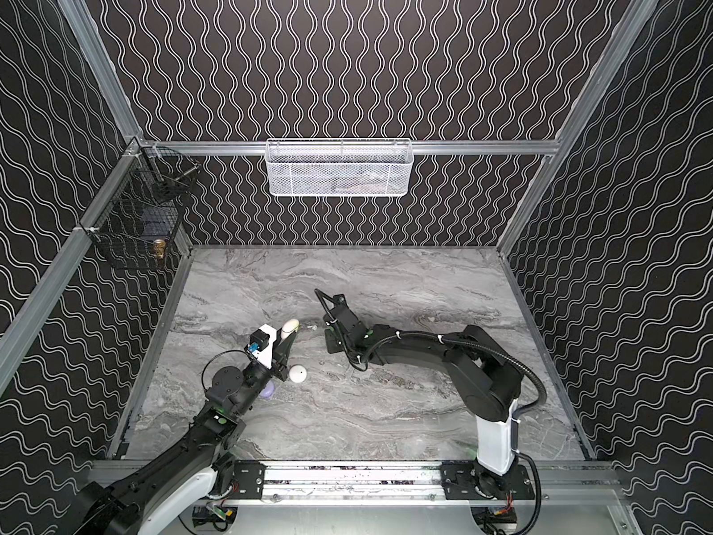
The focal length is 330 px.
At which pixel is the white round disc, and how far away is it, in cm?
(298, 374), 90.4 cm
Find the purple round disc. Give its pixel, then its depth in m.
(268, 391), 0.878 m
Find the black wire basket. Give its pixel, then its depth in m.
(142, 213), 0.924 m
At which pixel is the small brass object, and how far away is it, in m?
(159, 243), 0.838 m
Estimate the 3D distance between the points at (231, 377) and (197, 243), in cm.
79.5
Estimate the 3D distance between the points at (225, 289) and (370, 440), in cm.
65.5
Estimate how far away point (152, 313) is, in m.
1.050
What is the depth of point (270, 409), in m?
0.867
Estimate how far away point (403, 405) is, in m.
0.877
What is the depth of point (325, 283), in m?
1.130
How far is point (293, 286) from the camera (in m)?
1.112
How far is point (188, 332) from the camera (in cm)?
100.5
